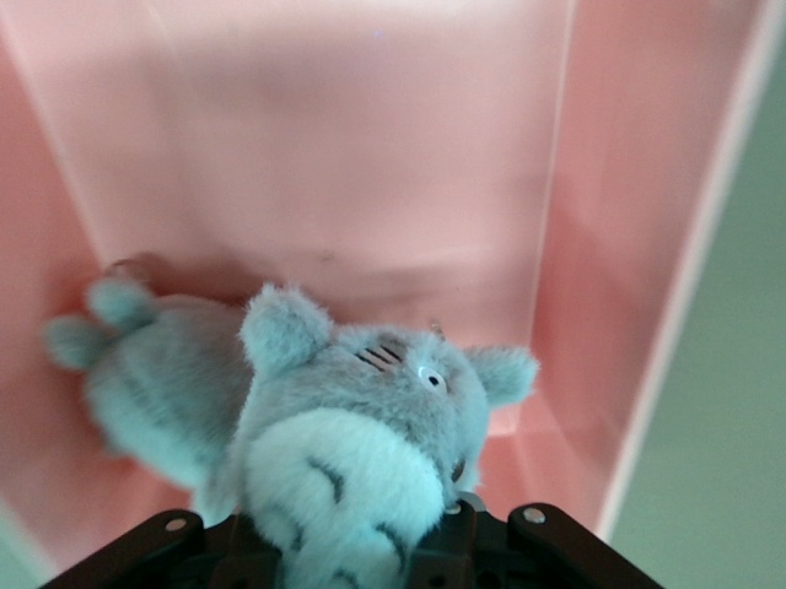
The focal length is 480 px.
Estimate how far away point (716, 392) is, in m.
0.28
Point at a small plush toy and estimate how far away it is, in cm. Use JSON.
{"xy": [364, 423], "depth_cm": 10.2}
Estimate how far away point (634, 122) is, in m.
0.14
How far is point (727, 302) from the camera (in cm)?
24.4
